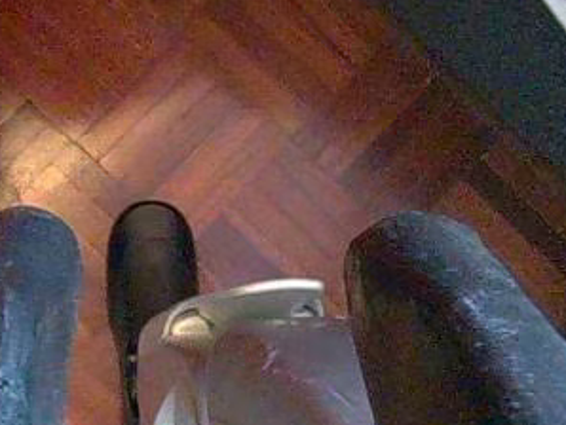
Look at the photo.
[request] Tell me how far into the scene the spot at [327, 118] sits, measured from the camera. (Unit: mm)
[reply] about 653 mm
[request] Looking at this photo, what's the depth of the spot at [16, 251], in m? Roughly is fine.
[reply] about 0.08 m
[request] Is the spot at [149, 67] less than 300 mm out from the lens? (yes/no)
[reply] no
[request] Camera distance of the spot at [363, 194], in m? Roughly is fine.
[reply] about 0.66 m
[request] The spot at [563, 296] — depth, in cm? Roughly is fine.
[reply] about 68 cm
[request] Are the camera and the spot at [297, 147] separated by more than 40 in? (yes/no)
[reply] no
